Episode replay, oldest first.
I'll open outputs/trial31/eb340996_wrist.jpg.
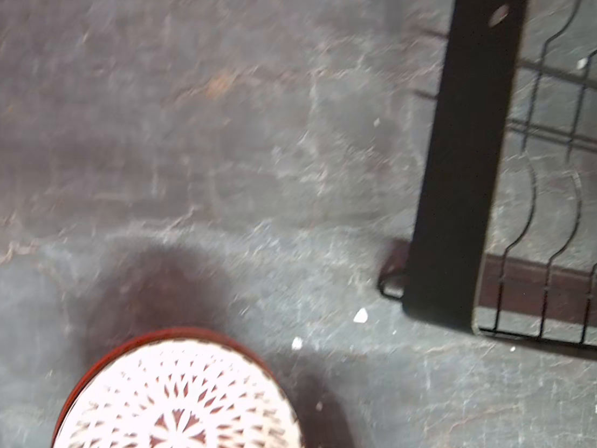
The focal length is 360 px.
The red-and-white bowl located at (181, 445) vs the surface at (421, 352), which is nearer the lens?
the red-and-white bowl located at (181, 445)

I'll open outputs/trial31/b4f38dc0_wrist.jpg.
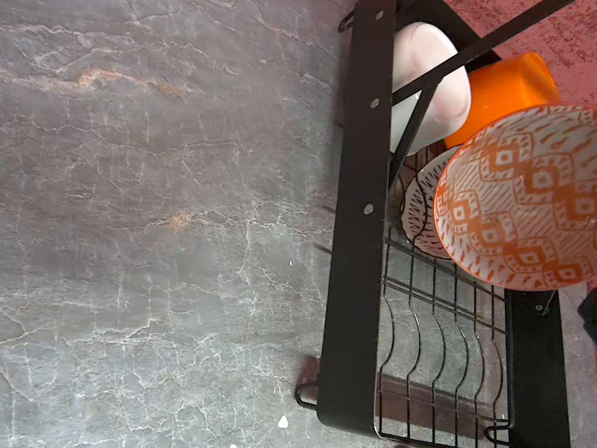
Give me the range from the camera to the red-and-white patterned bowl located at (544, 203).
33.3 cm

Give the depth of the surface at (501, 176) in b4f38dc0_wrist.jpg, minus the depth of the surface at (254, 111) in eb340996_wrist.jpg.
9.9 cm

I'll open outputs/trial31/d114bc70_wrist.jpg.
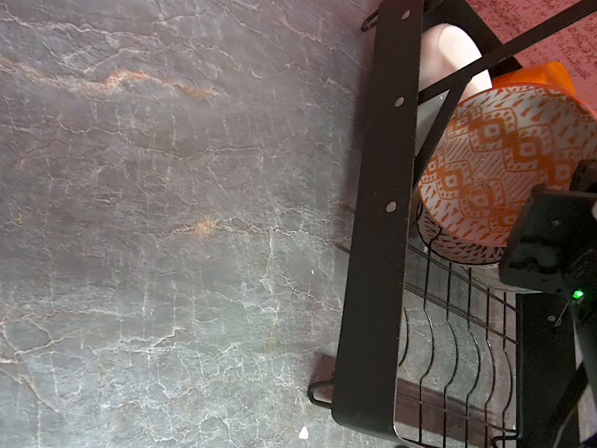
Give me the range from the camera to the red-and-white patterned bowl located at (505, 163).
37.6 cm

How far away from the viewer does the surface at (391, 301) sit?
28.2 cm

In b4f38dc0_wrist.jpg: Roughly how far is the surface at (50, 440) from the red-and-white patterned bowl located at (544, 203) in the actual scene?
37.8 cm

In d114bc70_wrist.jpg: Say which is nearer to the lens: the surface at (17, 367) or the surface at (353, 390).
the surface at (17, 367)

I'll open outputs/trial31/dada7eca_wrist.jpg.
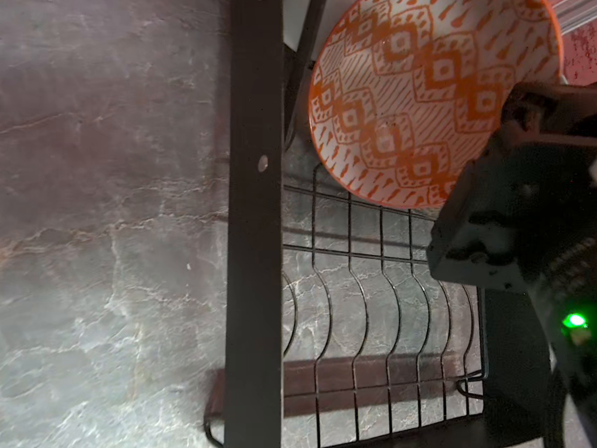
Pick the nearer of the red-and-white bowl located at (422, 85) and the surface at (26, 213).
the surface at (26, 213)

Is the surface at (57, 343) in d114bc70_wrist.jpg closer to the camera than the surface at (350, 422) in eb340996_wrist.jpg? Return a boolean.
true

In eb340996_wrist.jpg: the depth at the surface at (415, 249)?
24.4 cm

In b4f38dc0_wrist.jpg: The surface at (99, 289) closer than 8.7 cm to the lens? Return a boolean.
false

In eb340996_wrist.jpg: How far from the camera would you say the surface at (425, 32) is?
28.6 cm

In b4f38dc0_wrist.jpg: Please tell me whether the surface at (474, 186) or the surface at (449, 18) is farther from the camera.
the surface at (449, 18)

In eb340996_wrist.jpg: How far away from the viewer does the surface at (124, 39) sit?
20.6 cm

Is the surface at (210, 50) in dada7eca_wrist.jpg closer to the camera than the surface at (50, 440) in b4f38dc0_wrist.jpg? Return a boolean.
false

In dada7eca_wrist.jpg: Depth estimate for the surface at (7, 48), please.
17.1 cm

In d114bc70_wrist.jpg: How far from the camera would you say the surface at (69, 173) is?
20.4 cm

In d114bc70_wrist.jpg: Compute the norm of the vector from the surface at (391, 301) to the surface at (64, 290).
22.2 cm

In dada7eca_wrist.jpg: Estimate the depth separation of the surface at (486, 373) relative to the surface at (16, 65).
21.6 cm

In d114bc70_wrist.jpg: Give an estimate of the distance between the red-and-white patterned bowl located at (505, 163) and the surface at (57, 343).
38.1 cm

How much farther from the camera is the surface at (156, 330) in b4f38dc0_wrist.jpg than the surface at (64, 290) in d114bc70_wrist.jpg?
4.4 cm

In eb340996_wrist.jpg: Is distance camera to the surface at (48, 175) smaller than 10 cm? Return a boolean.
false

